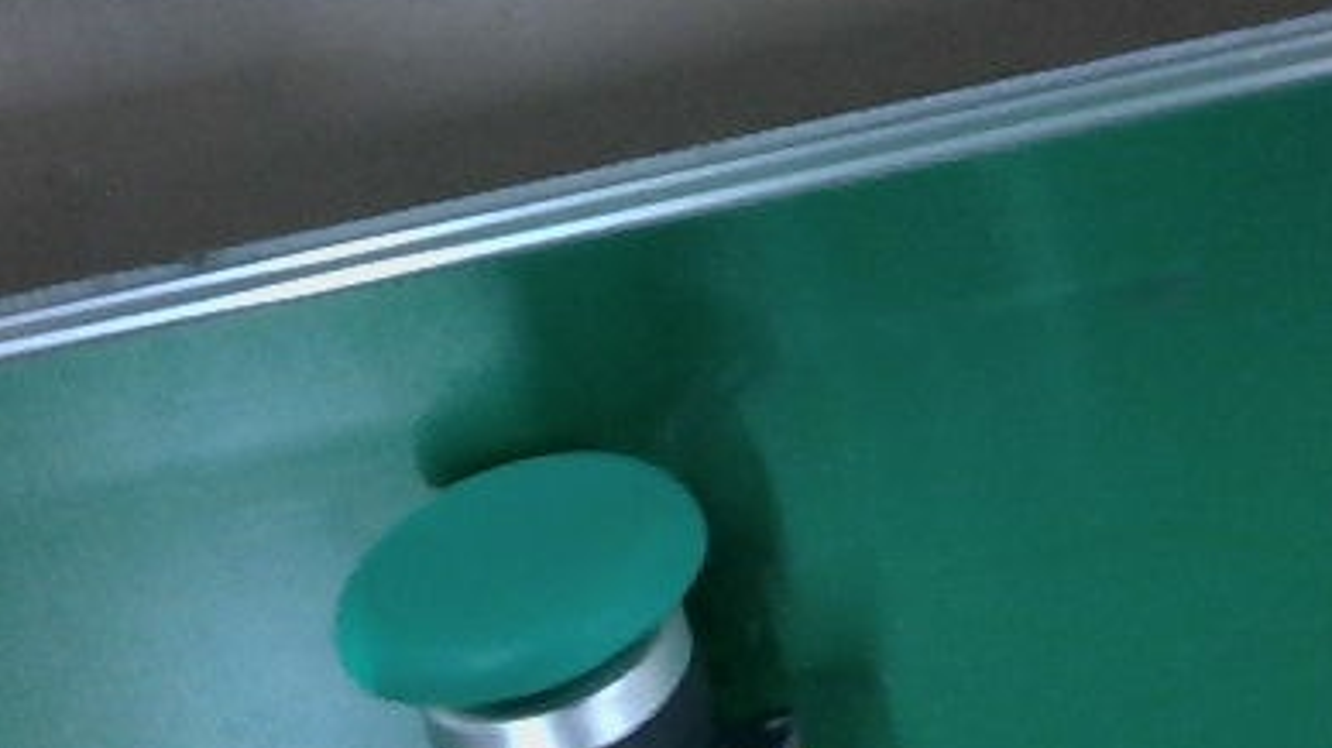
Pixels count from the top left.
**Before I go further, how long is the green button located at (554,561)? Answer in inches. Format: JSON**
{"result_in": 1.6}

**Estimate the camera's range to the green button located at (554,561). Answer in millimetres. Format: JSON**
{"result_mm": 166}

